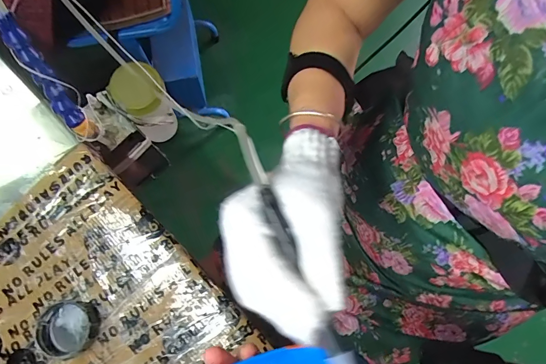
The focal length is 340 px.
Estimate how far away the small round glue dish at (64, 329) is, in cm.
39.0
